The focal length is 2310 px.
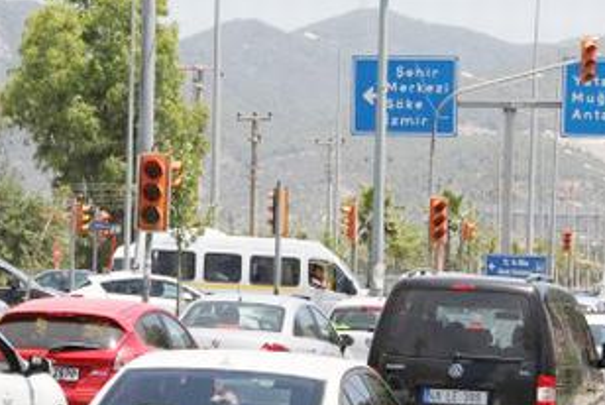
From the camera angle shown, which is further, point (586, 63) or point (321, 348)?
point (586, 63)

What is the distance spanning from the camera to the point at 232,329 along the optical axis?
28699mm

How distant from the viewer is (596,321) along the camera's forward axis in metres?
30.1

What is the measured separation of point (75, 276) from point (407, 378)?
4546 centimetres

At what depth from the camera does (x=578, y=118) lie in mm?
55468

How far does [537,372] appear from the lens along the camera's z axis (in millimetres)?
18978

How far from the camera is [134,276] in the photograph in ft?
158

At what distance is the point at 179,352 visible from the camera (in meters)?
12.5

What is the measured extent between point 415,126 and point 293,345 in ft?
90.5

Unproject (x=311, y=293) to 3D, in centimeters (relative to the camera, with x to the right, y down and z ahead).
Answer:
(21, 221, 5602)

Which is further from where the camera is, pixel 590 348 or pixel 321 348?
pixel 321 348

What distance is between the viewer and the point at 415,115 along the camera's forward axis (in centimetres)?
5572

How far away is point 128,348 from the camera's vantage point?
69.9ft

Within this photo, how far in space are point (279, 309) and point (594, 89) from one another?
28228mm

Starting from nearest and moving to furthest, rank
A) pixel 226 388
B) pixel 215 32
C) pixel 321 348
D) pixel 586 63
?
pixel 226 388
pixel 321 348
pixel 586 63
pixel 215 32

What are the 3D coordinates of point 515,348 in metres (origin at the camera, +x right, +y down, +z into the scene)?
(1.76, 1.21, 19.05)

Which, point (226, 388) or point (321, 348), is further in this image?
point (321, 348)

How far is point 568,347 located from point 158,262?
41138mm

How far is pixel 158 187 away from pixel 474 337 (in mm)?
10919

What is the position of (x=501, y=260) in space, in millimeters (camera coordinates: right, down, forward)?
(4893, 1422, 56761)

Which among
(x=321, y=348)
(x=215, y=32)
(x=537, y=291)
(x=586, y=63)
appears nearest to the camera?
(x=537, y=291)

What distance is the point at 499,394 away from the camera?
19.1 meters

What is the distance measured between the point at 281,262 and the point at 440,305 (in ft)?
123
